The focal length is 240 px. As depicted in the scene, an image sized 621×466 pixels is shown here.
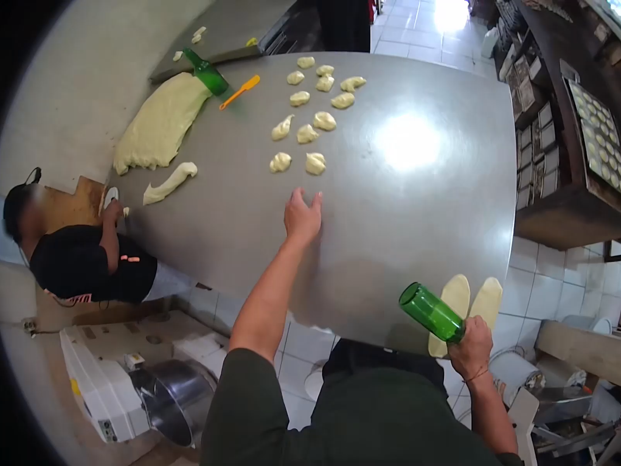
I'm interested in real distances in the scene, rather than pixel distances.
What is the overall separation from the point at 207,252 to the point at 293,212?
0.564 meters

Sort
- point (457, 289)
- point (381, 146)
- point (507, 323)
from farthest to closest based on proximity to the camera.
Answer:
point (507, 323) → point (381, 146) → point (457, 289)

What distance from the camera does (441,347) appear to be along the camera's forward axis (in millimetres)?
455

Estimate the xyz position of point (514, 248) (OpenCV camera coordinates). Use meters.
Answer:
(1.295, 0.100, 1.109)

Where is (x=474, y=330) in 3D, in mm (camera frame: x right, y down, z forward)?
(302, 188, 344)

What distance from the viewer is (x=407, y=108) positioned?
1.902 feet

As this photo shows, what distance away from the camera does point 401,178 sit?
21.68 inches

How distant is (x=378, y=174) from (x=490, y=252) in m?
0.348

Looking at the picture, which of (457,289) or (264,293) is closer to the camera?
(264,293)

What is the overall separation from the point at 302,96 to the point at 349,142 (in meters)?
0.244

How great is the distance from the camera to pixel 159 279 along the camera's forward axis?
3.174 feet

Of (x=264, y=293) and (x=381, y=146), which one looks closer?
(x=264, y=293)

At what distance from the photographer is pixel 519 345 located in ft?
3.037

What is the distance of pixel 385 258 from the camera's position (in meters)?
0.543

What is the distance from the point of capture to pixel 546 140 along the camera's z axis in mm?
684

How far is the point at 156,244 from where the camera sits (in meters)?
0.887

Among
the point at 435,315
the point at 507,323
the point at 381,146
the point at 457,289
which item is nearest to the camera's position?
the point at 435,315

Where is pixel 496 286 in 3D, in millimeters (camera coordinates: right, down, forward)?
(437, 131, 431)

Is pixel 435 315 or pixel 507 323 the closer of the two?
pixel 435 315

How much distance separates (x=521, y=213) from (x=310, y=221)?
121.2 cm

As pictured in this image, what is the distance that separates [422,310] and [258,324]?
0.941 ft

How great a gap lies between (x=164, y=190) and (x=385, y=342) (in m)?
0.903

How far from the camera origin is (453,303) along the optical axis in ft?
1.526
